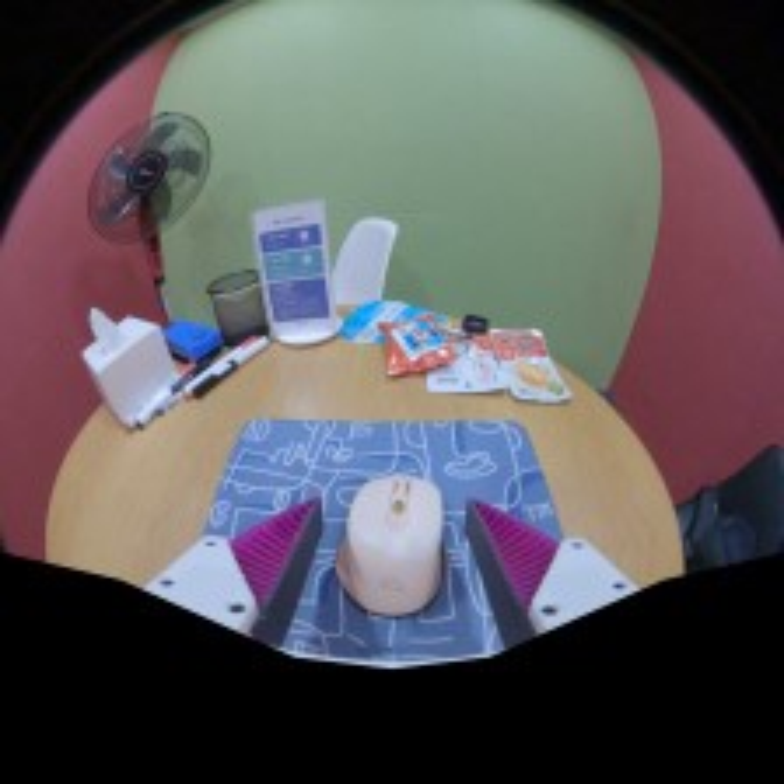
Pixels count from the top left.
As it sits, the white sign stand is 0.187 m tall.
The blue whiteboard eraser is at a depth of 0.371 m.
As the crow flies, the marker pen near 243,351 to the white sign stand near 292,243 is 0.164 m.
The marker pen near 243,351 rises 0.015 m from the table.
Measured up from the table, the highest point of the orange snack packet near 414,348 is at 0.031 m.
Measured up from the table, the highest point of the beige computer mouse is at 0.048 m.
